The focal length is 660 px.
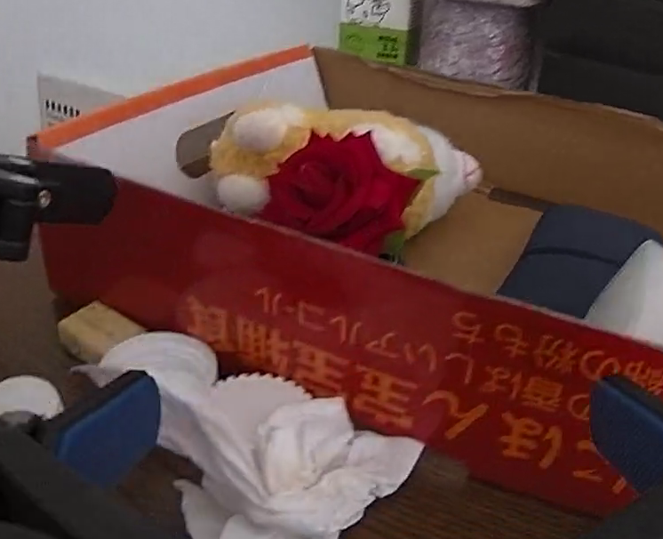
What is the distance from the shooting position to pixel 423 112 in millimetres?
394

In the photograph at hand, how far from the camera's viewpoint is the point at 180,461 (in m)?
0.203

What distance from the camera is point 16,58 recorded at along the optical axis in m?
1.218

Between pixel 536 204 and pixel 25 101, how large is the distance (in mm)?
1200

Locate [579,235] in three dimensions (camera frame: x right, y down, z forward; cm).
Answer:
(11.2, -1.5, 28.5)

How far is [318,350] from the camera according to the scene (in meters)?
0.204

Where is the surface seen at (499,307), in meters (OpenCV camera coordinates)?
(0.042, 0.010, 0.164)

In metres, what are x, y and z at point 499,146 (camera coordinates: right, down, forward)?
(0.099, -0.072, 0.379)

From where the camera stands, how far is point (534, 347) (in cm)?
16.4

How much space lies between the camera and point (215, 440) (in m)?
0.168

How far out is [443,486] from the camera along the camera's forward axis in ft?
0.654

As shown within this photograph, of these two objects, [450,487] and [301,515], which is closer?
[301,515]

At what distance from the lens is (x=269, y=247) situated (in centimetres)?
19.3

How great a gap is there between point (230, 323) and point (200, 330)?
1.6 centimetres

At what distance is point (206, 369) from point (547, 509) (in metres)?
0.120

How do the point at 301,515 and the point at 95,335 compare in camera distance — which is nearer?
the point at 301,515

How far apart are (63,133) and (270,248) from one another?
121mm

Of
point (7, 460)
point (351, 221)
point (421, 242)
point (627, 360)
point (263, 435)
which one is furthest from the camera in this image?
point (421, 242)

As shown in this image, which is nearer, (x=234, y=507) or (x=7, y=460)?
(x=7, y=460)

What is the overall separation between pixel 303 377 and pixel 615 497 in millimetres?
105

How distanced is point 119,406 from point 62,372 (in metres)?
0.141

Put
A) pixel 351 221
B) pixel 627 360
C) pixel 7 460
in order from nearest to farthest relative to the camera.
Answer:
pixel 7 460, pixel 627 360, pixel 351 221

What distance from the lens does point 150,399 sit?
121 millimetres
